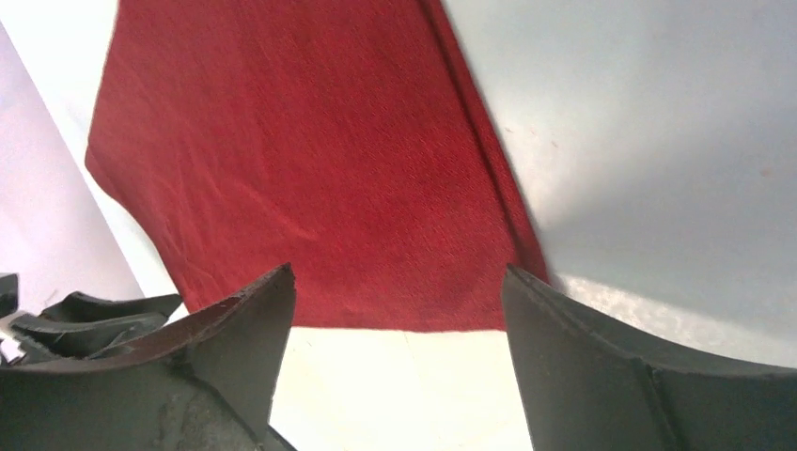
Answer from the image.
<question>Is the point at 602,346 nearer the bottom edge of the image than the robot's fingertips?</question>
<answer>yes</answer>
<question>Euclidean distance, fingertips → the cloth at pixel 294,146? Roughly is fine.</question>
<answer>0.10 metres</answer>
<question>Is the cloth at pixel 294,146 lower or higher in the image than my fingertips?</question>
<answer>higher</answer>
